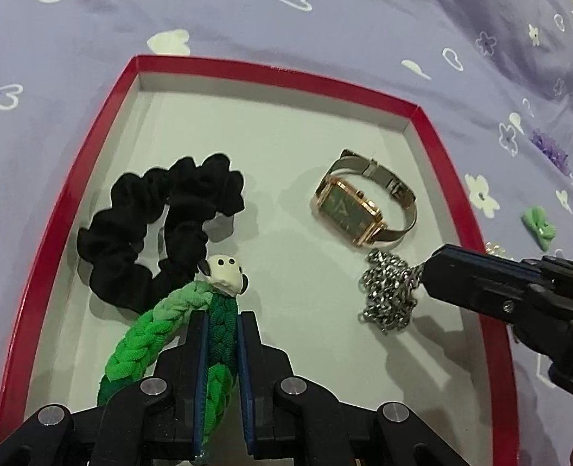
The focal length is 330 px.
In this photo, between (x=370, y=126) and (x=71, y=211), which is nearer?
(x=71, y=211)

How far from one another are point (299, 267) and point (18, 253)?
5.23 inches

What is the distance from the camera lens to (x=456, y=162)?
259 millimetres

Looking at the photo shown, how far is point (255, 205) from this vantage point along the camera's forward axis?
0.174m

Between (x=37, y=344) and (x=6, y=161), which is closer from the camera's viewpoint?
(x=37, y=344)

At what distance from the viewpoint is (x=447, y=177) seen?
0.664 ft

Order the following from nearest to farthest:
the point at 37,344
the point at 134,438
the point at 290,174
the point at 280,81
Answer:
the point at 134,438 → the point at 37,344 → the point at 290,174 → the point at 280,81

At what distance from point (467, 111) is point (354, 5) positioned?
0.572 feet

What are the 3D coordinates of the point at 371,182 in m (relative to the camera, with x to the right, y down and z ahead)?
(0.055, -0.032, 0.208)

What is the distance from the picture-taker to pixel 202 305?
0.392 feet

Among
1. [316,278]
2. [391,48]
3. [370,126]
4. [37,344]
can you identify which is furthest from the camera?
[391,48]

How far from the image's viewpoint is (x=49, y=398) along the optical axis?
0.306 feet

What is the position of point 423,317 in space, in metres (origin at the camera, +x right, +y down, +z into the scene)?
(0.075, 0.044, 0.165)

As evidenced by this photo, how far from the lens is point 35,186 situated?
5.17 inches

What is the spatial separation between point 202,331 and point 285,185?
0.349 ft

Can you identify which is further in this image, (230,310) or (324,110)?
(324,110)

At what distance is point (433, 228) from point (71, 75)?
260 millimetres

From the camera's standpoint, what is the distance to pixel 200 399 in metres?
0.075

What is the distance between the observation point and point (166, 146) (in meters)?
0.179

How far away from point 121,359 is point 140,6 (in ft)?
0.921

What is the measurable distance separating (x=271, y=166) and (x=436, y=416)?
0.536ft

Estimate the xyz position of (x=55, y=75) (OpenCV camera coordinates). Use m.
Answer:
(-0.150, -0.110, 0.169)

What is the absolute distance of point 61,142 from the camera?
14.9cm
